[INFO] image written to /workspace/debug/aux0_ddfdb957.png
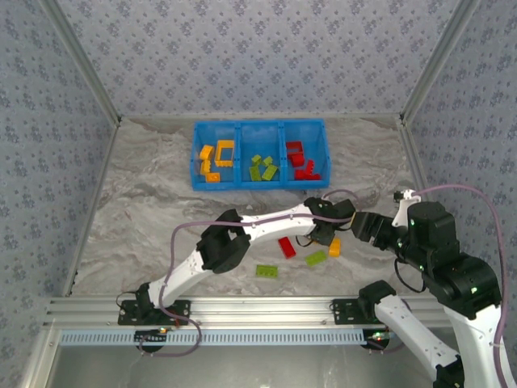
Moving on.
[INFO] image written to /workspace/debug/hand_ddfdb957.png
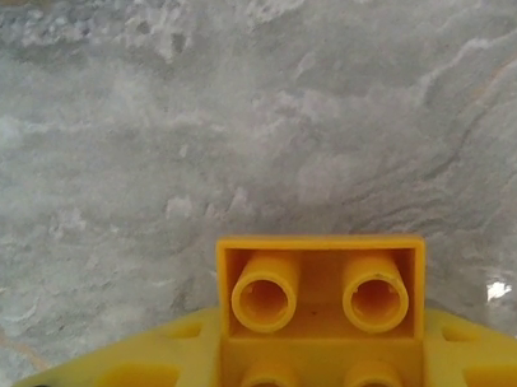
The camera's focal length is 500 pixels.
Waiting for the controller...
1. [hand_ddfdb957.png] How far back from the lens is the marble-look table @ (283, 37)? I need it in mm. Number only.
87
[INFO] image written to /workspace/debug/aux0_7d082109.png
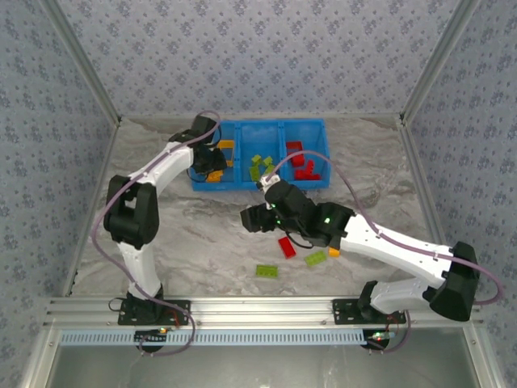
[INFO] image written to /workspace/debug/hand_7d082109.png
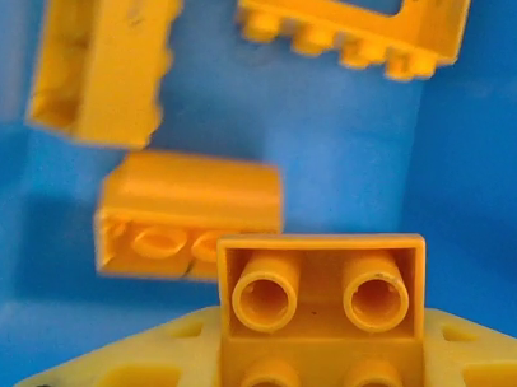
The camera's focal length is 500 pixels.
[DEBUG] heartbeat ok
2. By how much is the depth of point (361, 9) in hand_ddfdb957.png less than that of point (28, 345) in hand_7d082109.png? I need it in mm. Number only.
85
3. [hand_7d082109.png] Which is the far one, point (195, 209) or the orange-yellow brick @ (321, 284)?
point (195, 209)
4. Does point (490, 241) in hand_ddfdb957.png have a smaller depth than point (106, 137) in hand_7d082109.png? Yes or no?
Yes.
